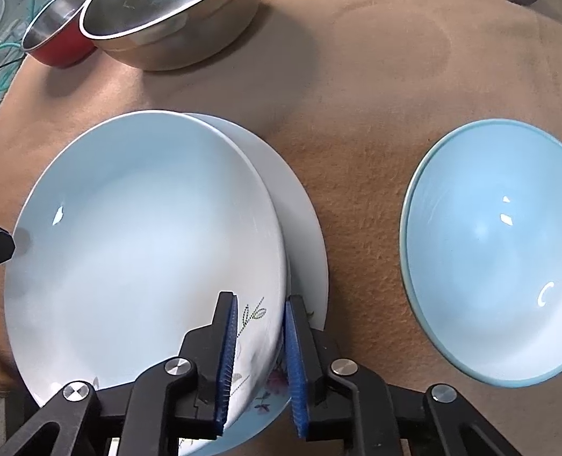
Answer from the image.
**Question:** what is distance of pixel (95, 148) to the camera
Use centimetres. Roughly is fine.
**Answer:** 17 cm

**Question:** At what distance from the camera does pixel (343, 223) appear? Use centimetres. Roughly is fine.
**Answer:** 18 cm

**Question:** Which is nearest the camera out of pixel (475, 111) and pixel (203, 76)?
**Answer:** pixel (475, 111)

